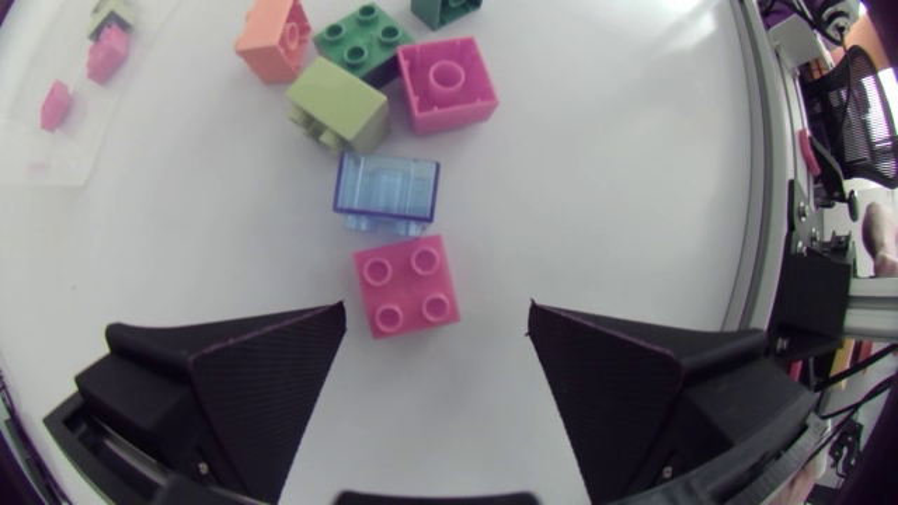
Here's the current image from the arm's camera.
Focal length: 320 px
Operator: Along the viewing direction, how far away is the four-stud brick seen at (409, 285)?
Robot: 10.5 cm
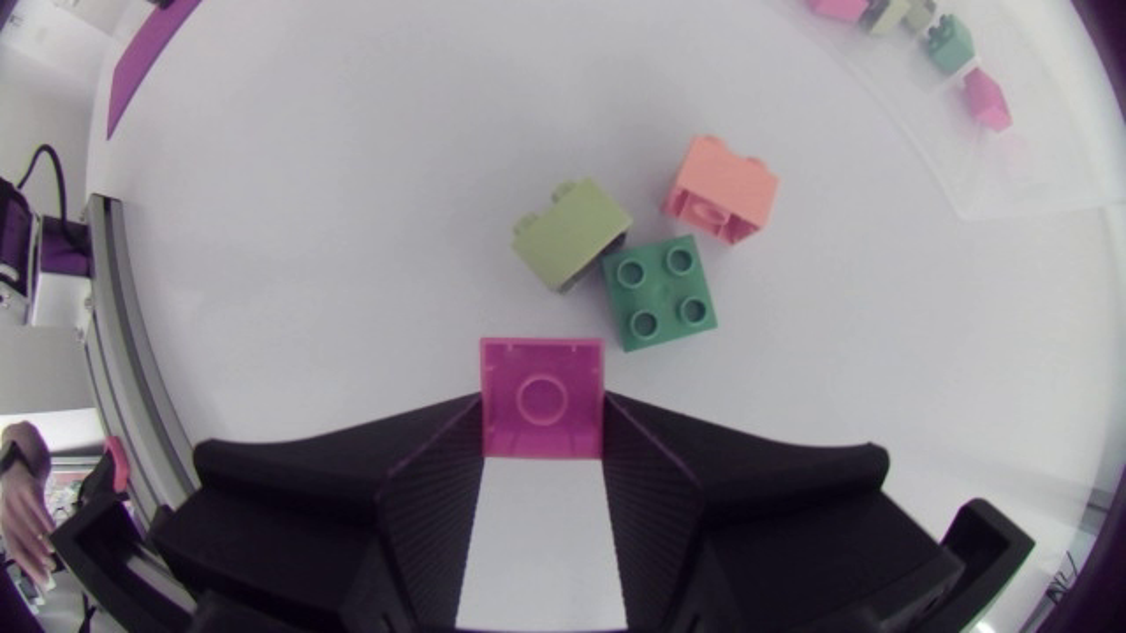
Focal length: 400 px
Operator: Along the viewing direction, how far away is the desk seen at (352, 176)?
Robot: 15.8 cm
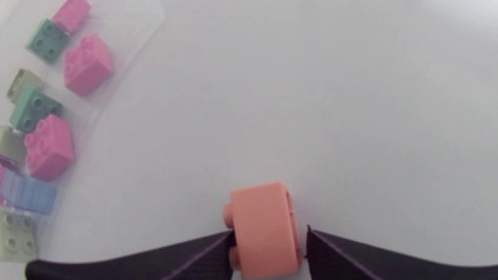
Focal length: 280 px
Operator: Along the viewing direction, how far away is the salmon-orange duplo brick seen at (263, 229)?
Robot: 9.0 cm
